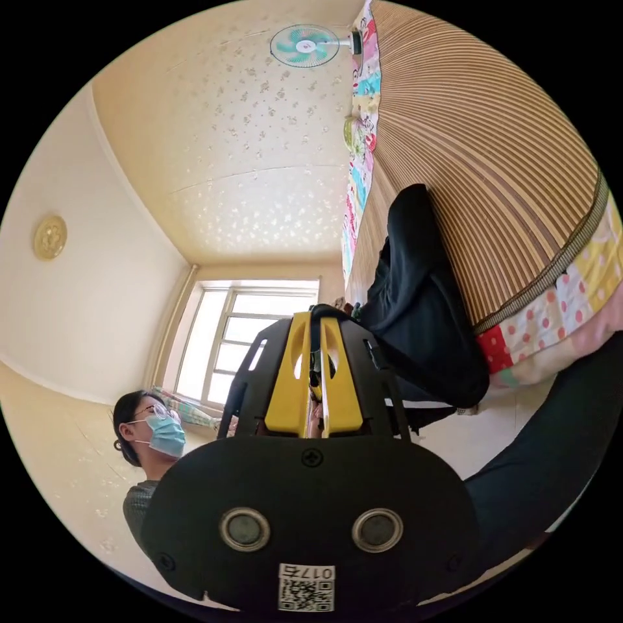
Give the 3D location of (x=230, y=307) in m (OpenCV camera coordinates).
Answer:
(-1.333, -0.156, 2.777)

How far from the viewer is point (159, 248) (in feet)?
6.60

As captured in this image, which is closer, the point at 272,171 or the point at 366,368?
the point at 366,368

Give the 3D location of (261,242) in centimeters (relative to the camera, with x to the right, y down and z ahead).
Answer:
(-67.4, -99.8, 226.0)

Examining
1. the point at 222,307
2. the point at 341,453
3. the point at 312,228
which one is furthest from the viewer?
the point at 222,307

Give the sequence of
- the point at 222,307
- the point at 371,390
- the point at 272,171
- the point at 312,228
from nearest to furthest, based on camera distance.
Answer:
the point at 371,390 < the point at 272,171 < the point at 312,228 < the point at 222,307

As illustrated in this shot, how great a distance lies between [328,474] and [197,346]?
3246mm

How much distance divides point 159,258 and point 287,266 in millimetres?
1976

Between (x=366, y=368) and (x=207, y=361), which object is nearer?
(x=366, y=368)

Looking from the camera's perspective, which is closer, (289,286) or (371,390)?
(371,390)

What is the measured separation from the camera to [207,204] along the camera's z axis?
1683 mm

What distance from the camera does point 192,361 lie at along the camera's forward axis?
8.363 feet

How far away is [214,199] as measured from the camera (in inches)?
64.32

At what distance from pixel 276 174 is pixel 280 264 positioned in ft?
4.45

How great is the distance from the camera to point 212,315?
110.12 inches

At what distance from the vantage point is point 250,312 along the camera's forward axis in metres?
2.72

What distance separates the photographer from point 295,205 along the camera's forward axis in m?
1.72

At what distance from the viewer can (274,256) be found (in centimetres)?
249.6

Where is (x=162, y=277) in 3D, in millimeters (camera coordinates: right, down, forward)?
(-2313, -618, 2220)

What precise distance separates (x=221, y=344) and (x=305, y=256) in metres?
1.81

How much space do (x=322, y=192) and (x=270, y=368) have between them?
6.320 ft

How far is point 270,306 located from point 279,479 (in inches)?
107.77

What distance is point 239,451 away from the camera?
4.4 centimetres
